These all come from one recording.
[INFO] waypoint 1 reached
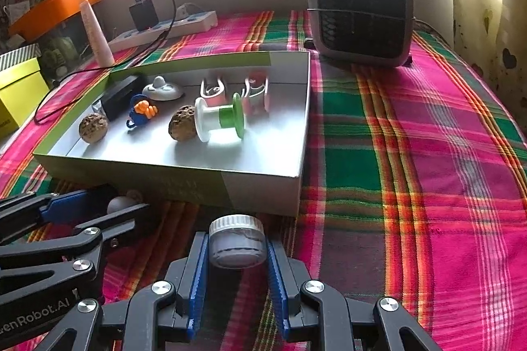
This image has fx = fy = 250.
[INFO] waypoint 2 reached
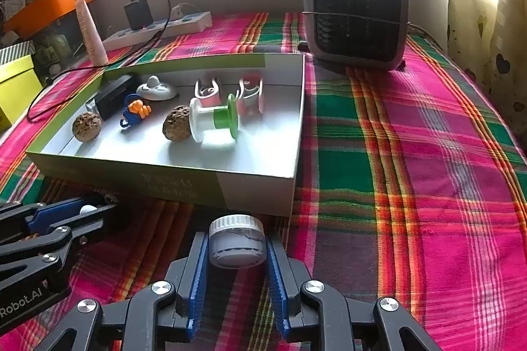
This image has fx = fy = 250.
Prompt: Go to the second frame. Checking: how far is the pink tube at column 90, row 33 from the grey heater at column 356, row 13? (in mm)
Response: 423

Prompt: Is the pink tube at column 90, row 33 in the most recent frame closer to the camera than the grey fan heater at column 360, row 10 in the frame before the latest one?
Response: no

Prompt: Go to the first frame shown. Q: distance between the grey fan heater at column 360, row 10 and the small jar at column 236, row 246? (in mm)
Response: 245

